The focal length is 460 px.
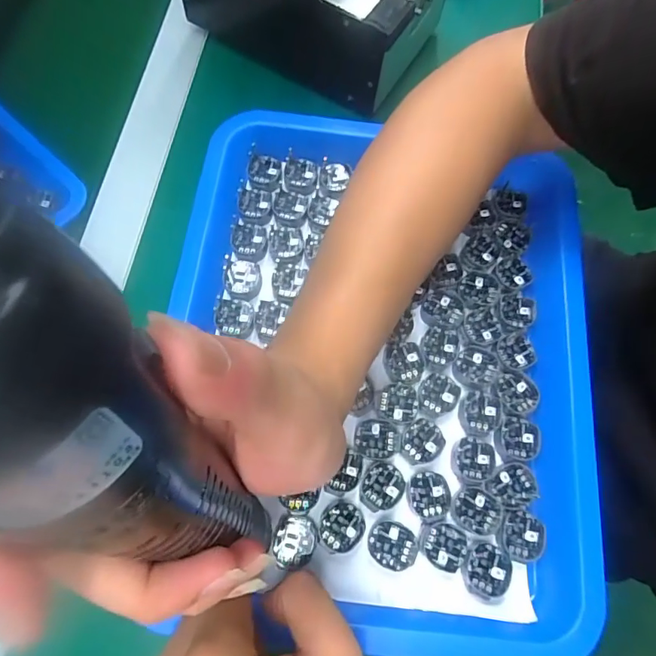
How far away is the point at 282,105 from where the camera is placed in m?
0.415

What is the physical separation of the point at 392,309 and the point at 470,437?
4.74 inches

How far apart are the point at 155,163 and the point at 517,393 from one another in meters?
0.421

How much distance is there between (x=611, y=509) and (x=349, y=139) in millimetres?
360

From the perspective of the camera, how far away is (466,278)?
32.1 cm

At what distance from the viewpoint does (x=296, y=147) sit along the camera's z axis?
1.110 feet

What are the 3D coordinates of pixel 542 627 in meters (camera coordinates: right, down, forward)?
(0.115, 0.161, 0.244)

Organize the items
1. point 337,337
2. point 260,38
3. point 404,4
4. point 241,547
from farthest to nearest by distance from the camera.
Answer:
point 260,38 > point 404,4 > point 337,337 > point 241,547

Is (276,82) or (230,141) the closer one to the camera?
(230,141)

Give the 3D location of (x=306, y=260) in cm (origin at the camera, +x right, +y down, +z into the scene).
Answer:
(-1.5, -4.7, 32.1)

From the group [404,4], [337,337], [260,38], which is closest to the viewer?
[337,337]

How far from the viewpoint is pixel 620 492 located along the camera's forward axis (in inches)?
13.98

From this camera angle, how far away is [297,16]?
1.086 ft

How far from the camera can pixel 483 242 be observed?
1.082ft

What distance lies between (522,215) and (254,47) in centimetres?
25.7

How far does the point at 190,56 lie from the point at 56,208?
0.610 feet

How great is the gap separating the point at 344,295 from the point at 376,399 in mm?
114

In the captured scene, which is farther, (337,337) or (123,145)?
(123,145)

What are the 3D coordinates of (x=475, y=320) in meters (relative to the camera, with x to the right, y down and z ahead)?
(0.102, -0.005, 0.312)

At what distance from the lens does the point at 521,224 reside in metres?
0.334

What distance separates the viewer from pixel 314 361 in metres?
0.180

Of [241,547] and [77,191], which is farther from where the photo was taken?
[77,191]

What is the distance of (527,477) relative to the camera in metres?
0.281
